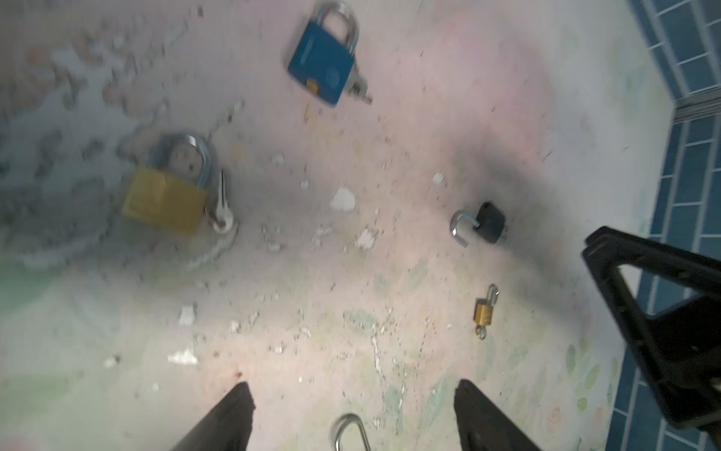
left or right: which way does the blue padlock at <324, 68> go to reach the brass padlock at <163, 201>?
Answer: Left
To get to the brass padlock at <163, 201>, does the blue padlock at <324, 68> need to travel up or down in the frame?
Answer: Down
